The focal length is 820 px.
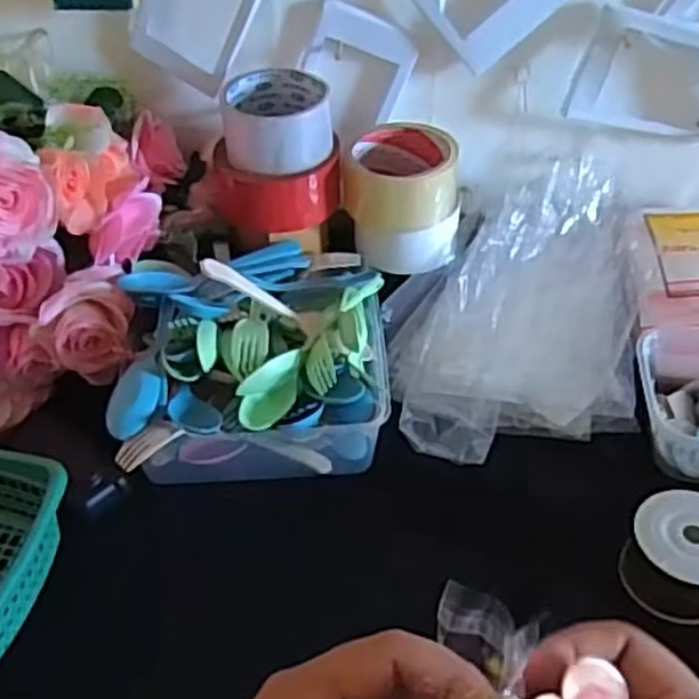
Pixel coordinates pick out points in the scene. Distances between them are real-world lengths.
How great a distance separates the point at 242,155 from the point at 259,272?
9.6 cm

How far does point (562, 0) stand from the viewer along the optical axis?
65.7cm

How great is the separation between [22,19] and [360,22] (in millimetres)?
304

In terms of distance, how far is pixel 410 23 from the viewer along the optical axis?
689 mm

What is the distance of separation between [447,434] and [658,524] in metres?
0.149

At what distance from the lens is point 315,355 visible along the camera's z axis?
59.2 centimetres

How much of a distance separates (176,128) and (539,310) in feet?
1.225

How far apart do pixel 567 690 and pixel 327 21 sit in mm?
571

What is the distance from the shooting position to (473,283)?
2.255ft

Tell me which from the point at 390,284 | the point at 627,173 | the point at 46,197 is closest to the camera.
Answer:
the point at 46,197

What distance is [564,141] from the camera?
74.0 centimetres

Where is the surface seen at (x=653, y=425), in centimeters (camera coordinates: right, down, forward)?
(21.8, 5.5, 60.5)

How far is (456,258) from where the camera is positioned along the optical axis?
0.723 metres

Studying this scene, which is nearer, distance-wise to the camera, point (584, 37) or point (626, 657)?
point (626, 657)

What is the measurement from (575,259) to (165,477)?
0.384 meters

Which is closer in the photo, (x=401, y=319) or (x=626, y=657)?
(x=626, y=657)

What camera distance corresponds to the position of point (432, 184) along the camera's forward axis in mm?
677

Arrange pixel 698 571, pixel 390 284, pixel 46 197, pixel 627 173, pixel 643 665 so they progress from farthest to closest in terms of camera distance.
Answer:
pixel 627 173, pixel 390 284, pixel 46 197, pixel 698 571, pixel 643 665

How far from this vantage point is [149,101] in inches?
29.54

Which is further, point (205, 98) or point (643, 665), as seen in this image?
point (205, 98)

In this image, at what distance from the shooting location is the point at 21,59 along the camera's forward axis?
66.8cm

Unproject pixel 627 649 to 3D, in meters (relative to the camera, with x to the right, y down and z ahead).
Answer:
(0.096, 0.104, 0.292)

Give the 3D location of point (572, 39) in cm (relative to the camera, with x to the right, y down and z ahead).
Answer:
(17.9, -25.1, 67.9)
